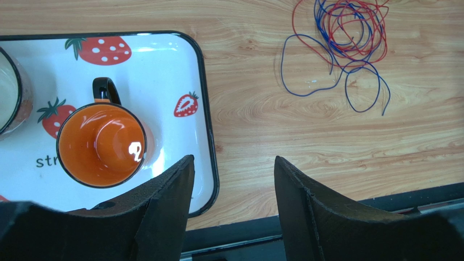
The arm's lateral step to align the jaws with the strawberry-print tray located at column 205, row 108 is 4.4 cm to the left.
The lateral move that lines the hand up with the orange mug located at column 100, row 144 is 18.0 cm to the left.
